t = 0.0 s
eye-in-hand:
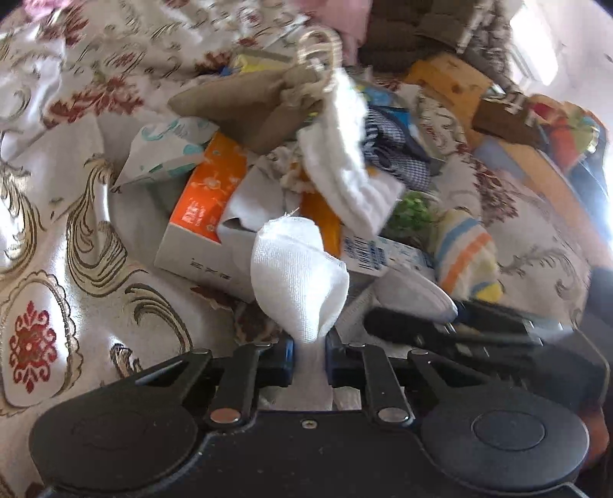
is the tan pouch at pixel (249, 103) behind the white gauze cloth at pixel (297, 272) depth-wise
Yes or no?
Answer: Yes.
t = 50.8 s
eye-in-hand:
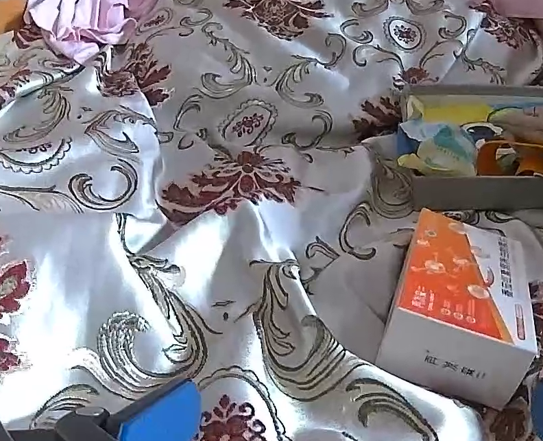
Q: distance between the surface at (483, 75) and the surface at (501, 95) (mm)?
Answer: 67 mm.
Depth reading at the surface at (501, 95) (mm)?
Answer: 619 mm.
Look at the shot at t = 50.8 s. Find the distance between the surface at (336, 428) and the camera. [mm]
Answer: 224 mm.
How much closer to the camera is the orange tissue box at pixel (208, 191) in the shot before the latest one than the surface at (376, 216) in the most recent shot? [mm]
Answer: 247 mm.
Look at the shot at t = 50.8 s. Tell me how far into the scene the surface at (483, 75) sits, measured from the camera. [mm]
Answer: 671 mm.
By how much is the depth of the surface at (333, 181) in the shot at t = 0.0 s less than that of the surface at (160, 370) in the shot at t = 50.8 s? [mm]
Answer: 58 mm.
